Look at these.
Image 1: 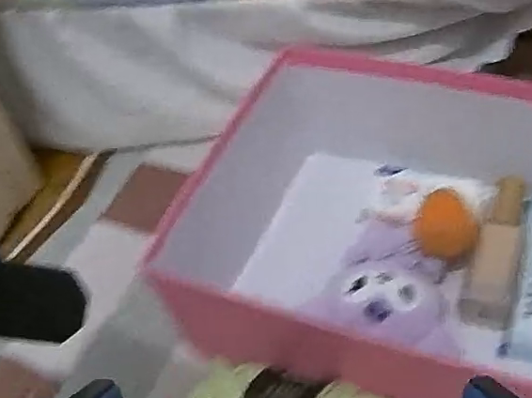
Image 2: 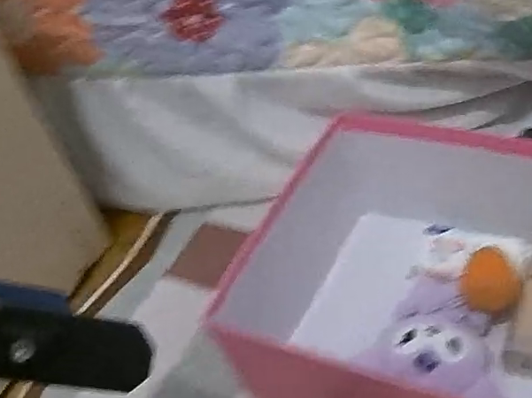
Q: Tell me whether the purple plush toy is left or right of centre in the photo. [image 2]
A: right
